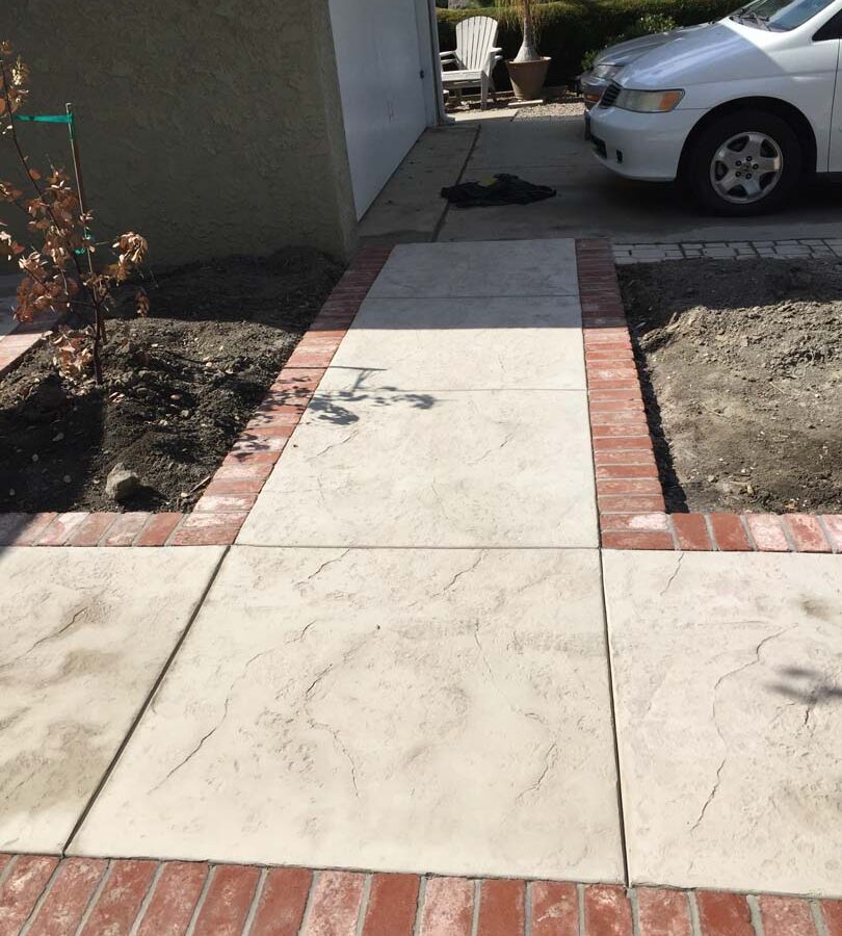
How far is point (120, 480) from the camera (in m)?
4.215
